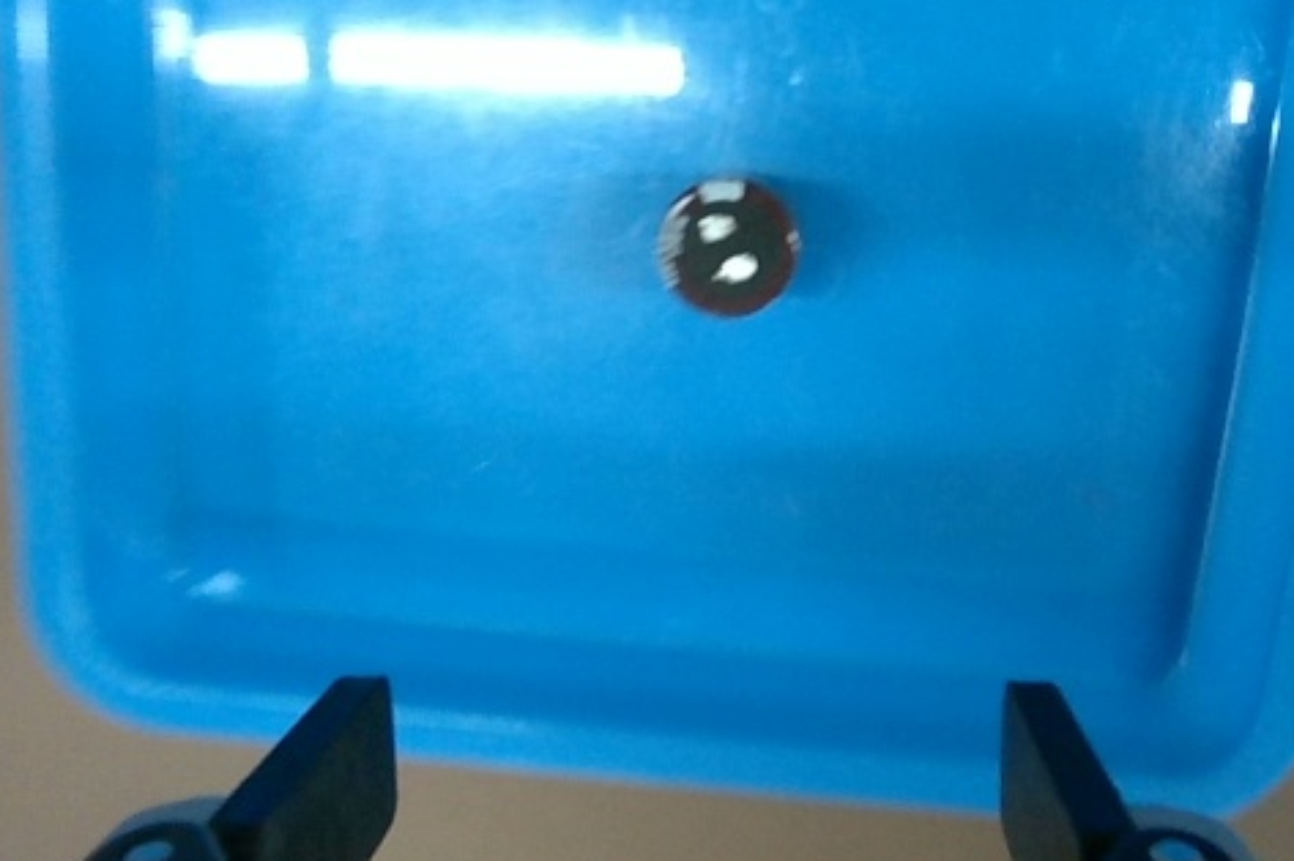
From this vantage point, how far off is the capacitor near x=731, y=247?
0.229 m
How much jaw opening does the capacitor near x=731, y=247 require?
0.030 m
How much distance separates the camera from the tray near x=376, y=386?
0.287 m
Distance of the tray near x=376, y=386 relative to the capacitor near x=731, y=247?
0.119 m
